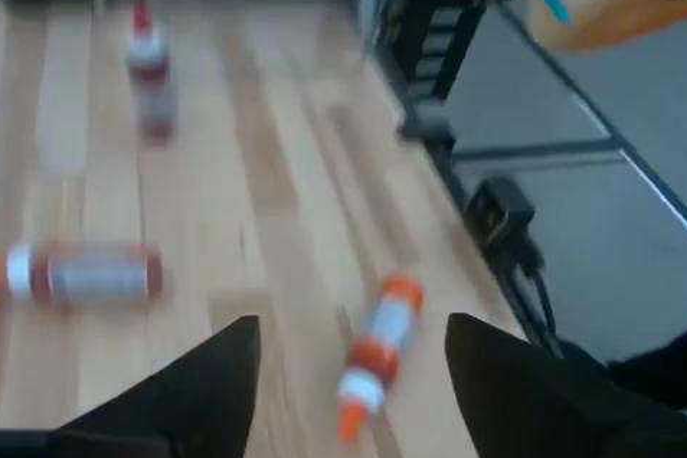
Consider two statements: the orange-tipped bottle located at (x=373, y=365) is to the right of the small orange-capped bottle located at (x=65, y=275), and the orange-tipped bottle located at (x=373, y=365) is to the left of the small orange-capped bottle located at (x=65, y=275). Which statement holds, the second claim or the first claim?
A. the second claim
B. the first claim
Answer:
B.
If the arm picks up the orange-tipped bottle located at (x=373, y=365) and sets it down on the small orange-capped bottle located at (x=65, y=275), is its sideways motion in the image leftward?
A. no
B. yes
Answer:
B.
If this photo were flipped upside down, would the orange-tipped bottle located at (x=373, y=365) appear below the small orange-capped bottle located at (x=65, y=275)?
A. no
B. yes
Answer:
A.
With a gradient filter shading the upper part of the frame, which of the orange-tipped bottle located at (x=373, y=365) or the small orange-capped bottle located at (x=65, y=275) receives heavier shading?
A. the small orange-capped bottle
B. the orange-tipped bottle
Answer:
A.
